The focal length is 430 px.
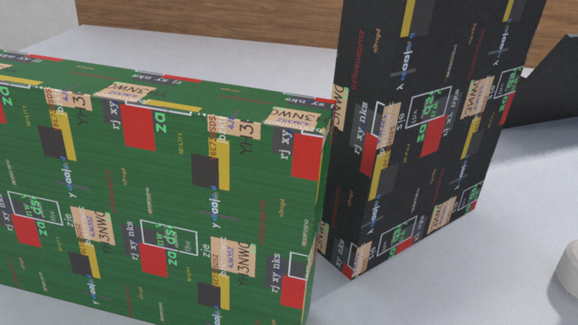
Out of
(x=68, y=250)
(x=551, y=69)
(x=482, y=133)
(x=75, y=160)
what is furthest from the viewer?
(x=551, y=69)

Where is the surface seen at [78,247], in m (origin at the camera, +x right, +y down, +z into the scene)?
(-0.160, 0.065, 0.329)

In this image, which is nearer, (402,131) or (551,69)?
(402,131)

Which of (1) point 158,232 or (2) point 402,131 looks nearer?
(1) point 158,232

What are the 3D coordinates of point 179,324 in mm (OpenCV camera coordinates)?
(-87, 128, 345)

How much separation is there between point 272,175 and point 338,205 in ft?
0.499

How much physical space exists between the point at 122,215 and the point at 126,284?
6.9cm

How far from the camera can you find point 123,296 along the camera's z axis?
13.57 inches

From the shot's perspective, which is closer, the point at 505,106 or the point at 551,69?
the point at 505,106

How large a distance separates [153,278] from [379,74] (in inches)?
8.92

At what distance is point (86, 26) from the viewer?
1155 mm

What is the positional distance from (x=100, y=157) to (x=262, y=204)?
0.111 metres

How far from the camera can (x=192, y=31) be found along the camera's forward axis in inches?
45.01

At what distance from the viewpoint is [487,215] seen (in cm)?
52.0

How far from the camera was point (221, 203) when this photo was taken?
0.905 feet

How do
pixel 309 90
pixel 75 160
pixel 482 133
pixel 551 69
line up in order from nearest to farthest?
1. pixel 75 160
2. pixel 482 133
3. pixel 551 69
4. pixel 309 90

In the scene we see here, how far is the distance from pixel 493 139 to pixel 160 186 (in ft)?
1.195

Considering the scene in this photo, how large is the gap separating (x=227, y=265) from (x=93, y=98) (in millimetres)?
139

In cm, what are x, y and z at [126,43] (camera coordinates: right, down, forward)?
(-38.9, -28.6, 104.0)

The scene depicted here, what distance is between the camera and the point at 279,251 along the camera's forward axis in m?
0.283

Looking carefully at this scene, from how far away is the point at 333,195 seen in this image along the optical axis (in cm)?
39.6

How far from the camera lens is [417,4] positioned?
0.293 m

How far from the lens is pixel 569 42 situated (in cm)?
58.7
